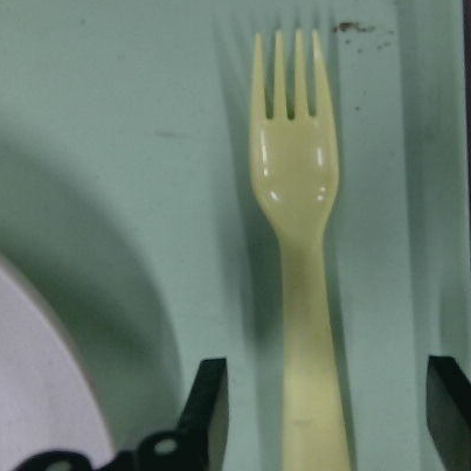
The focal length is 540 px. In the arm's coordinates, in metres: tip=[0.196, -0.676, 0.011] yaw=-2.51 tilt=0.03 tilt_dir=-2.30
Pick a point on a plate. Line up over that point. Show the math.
Plate: pixel (1, 394)
Spot straight below the gripper: (325, 382)
Error right in the picture ≈ -0.100 m
Error up in the picture ≈ -0.003 m
Picture right, in the arm's axes = (cos(yaw), sin(yaw)) = (cos(-2.51), sin(-2.51)) = (-0.807, -0.590)
Picture up, in the arm's axes = (-sin(yaw), cos(yaw)) = (0.590, -0.807)
Move = error right × picture right + error up × picture up = -0.100 × (-0.807, -0.590) + (-0.003) × (0.590, -0.807) = (0.079, 0.061) m
Goal = tip + move = (0.196, -0.676) + (0.079, 0.061) = (0.275, -0.615) m
Length of the move = √(0.079² + 0.061²) = 0.100 m
Lined up before moving (within 0.02 m)? 0.100 ≥ 0.02, so no
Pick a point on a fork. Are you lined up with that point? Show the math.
Fork: pixel (292, 150)
Spot straight below the gripper: (325, 382)
Error right in the picture ≈ -0.008 m
Error up in the picture ≈ 0.070 m
Picture right, in the arm's axes = (cos(yaw), sin(yaw)) = (cos(-2.51), sin(-2.51)) = (-0.807, -0.590)
Picture up, in the arm's axes = (-sin(yaw), cos(yaw)) = (0.590, -0.807)
Move = error right × picture right + error up × picture up = -0.008 × (-0.807, -0.590) + 0.070 × (0.590, -0.807) = (0.048, -0.052) m
Goal = tip + move = (0.196, -0.676) + (0.048, -0.052) = (0.244, -0.728) m
Length of the move = √(0.048² + (-0.052)²) = 0.071 m
Lined up (within 0.02 m)? 0.071 ≥ 0.02, so no
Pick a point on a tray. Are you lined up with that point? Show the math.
Tray: pixel (82, 39)
Spot straight below the gripper: (325, 382)
Error right in the picture ≈ -0.068 m
Error up in the picture ≈ 0.103 m
Picture right, in the arm's axes = (cos(yaw), sin(yaw)) = (cos(-2.51), sin(-2.51)) = (-0.807, -0.590)
Picture up, in the arm's axes = (-sin(yaw), cos(yaw)) = (0.590, -0.807)
Move = error right × picture right + error up × picture up = -0.068 × (-0.807, -0.590) + 0.103 × (0.590, -0.807) = (0.116, -0.043) m
Goal = tip + move = (0.196, -0.676) + (0.116, -0.043) = (0.312, -0.719) m
Length of the move = √(0.116² + (-0.043)²) = 0.124 m
Lined up (within 0.02 m)? 0.124 ≥ 0.02, so no
